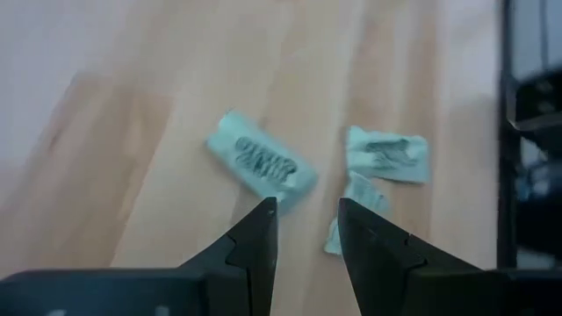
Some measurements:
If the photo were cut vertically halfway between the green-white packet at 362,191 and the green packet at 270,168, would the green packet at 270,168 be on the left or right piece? Left.
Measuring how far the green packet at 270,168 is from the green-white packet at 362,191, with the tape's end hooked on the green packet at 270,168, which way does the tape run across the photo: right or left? Right.
